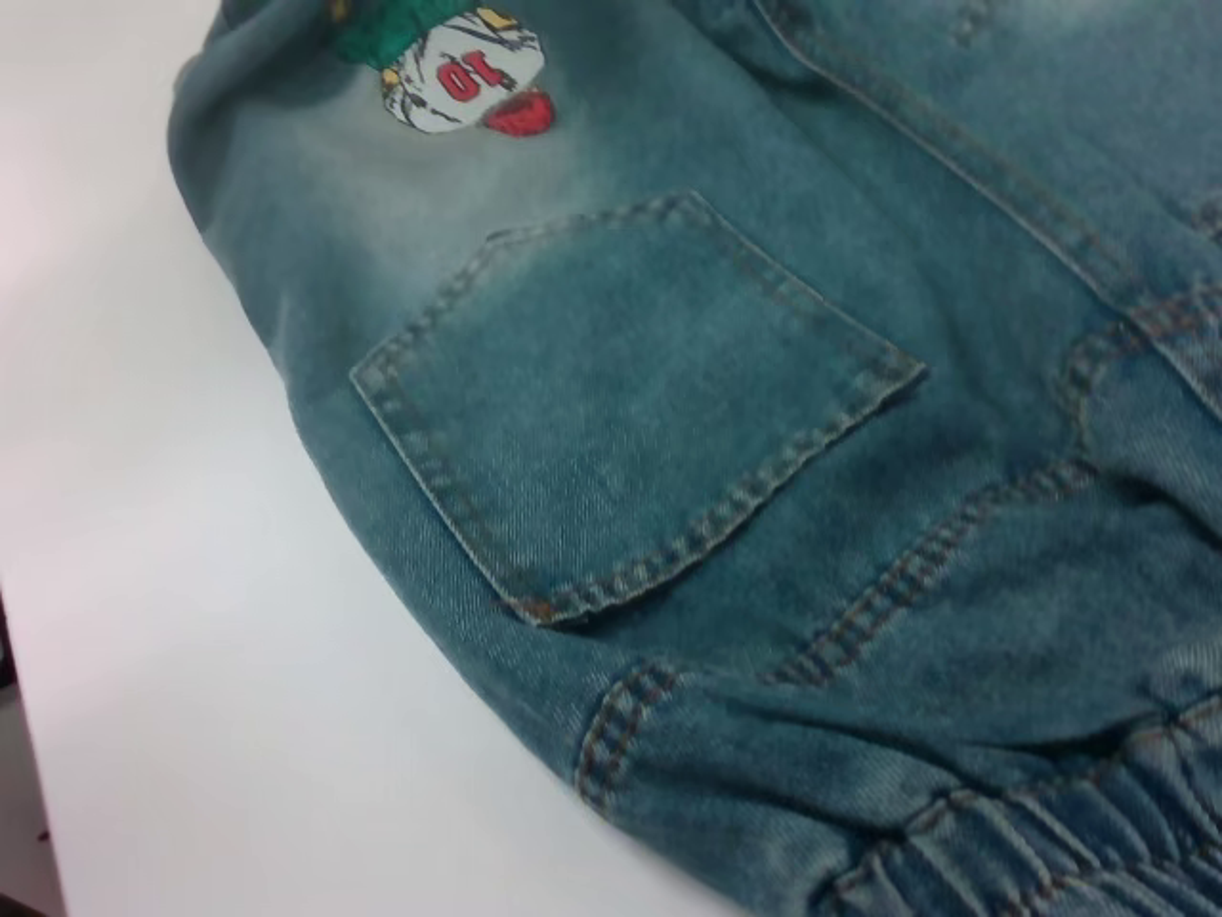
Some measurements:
required jaw opening for the back pocket (cm): 11.9
the back pocket range from camera (cm): 32.0
the dark denim mass distance to camera (cm): 30.5
